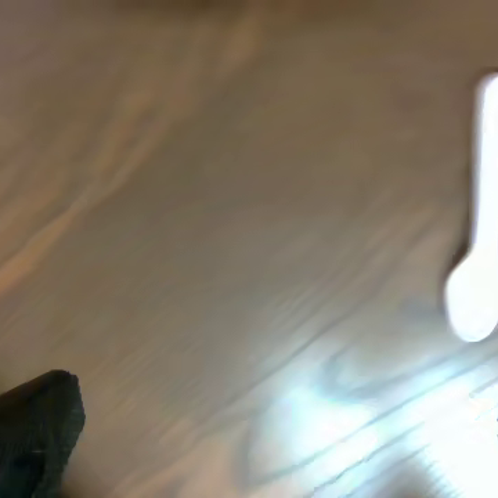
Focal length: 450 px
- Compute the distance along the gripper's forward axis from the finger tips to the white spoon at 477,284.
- 17.5cm.
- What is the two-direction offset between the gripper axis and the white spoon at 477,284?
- 11.8cm right, then 6.7cm down.
